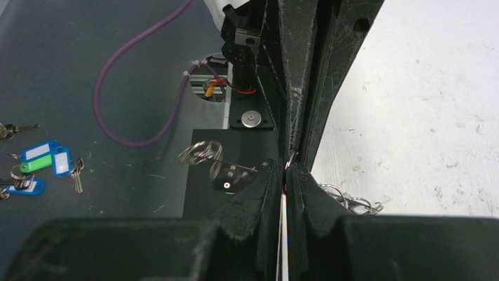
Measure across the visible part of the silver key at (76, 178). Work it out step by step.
True span: about 4.8 cm
Endpoints: (76, 192), (77, 159)
Span in the image = sqrt((77 - 76)^2 + (192 - 159)^2) = 33 px
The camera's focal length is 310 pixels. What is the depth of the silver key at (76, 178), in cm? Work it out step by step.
Depth = focal length * true span / span in the image = 310 * 4.8 / 33 = 45.1 cm
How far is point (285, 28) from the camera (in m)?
0.137
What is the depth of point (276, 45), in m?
0.172
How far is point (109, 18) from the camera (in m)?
0.554
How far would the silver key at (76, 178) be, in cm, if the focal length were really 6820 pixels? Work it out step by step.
Depth = focal length * true span / span in the image = 6820 * 4.8 / 33 = 992.0 cm
